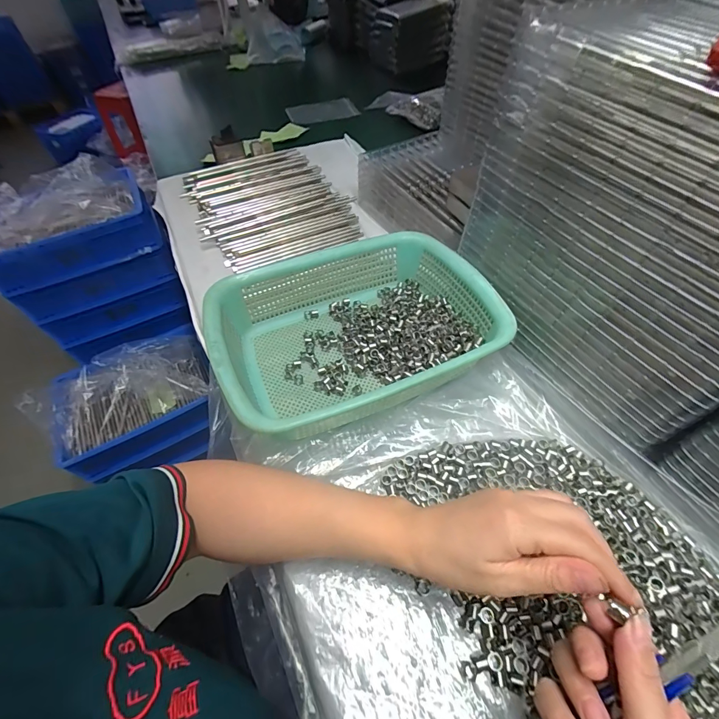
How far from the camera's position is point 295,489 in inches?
11.33

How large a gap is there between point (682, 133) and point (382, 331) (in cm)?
28.9

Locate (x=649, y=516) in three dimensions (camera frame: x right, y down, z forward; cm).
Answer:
(24.9, 13.5, 30.9)

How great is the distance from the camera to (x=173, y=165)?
2.930 ft

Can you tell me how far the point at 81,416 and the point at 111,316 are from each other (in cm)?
31.0

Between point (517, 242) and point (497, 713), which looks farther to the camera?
point (517, 242)

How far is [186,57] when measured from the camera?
3.941ft

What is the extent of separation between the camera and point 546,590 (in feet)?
0.675

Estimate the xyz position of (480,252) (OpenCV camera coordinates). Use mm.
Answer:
(137, -120, 406)

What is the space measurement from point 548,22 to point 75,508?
0.482 m

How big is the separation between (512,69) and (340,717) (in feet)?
1.623

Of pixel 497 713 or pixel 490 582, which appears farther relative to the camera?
pixel 497 713

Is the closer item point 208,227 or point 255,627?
point 255,627

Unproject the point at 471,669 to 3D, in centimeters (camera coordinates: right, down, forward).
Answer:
(7.9, 21.9, 25.5)

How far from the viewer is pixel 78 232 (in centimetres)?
87.3

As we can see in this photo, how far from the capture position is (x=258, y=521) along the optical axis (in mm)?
276

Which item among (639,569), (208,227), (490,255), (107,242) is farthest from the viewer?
(107,242)

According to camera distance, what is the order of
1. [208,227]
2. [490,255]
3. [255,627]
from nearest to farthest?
1. [255,627]
2. [490,255]
3. [208,227]

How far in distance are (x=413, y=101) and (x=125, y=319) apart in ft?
3.209

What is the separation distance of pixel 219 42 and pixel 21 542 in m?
1.586

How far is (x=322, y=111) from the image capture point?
2.989 ft

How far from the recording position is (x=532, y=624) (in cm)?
26.7

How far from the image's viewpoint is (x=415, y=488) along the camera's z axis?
33.4cm
